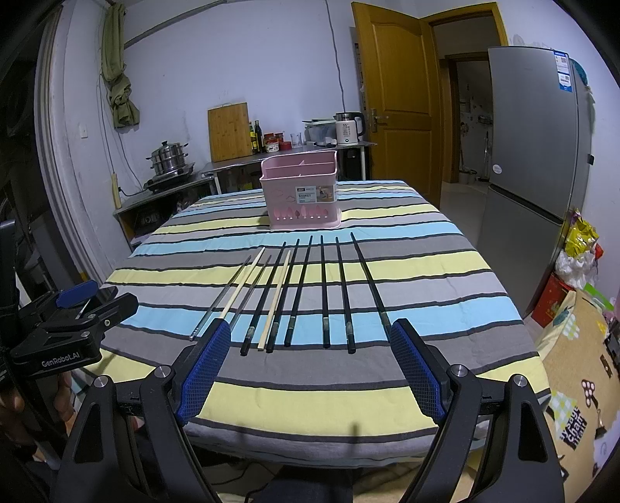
<question>What distance separates the pink utensil basket located at (300, 194) from the camera in m?</question>
<answer>roughly 0.44 meters</answer>
<question>Which is further off, the striped tablecloth located at (310, 399) or the open wooden door located at (399, 97)?</question>
<answer>the open wooden door</answer>
<question>Straight-line distance, the pink utensil basket located at (300, 194) to the open wooden door located at (399, 97) in m?</question>
<answer>roughly 1.71 meters</answer>
